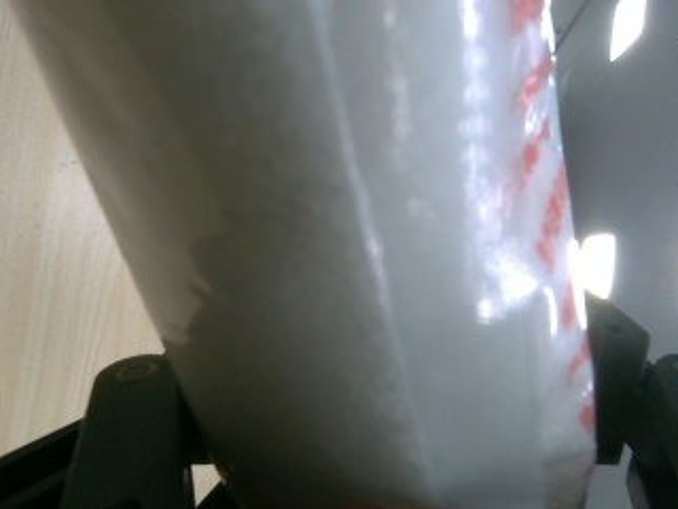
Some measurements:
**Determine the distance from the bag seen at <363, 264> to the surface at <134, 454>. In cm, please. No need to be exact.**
4 cm

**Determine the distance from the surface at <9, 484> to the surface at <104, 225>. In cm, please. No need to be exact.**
20 cm

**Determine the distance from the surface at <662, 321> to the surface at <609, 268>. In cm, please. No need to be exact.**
44 cm

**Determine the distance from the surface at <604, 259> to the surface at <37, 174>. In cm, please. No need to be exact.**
320 cm

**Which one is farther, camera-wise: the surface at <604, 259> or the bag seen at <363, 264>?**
the surface at <604, 259>

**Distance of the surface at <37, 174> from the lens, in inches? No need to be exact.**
8 in

